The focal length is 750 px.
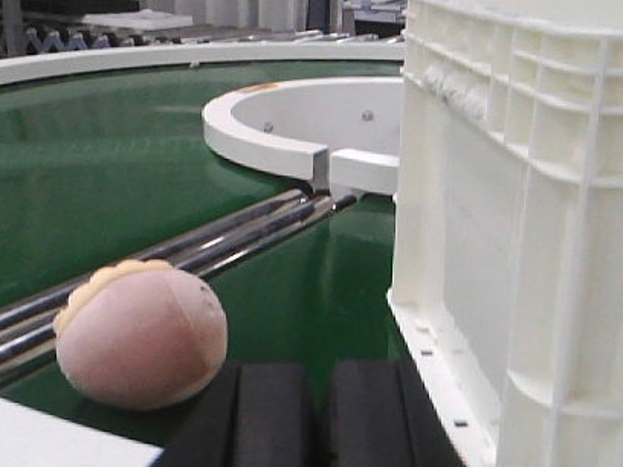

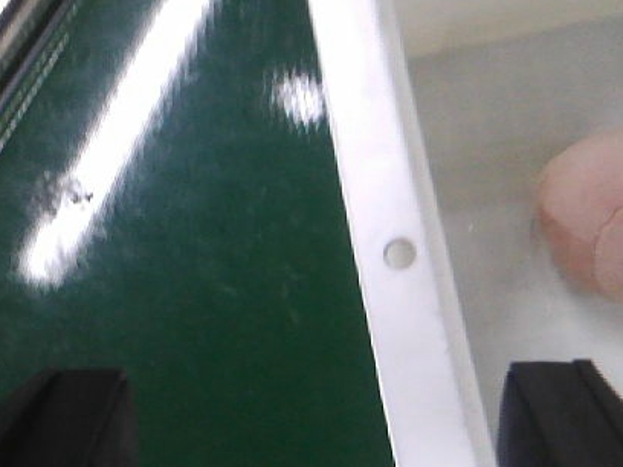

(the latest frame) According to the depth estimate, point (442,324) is 155 mm from the camera.
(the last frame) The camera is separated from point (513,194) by 358 mm.
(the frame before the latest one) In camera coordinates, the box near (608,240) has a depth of 270 mm.
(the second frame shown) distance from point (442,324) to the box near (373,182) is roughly 33 mm
